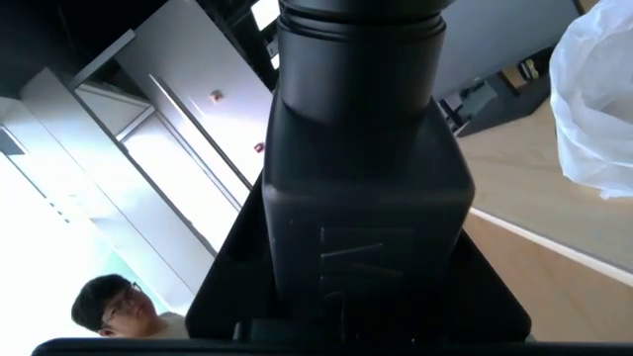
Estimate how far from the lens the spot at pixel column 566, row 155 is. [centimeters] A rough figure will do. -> 41 cm
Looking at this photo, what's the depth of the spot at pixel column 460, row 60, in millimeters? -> 859 mm
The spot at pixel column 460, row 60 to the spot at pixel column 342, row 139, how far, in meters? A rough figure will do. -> 0.93 m
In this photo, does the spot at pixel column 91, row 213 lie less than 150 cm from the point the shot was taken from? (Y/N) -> N
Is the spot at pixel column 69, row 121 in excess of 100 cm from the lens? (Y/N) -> Y
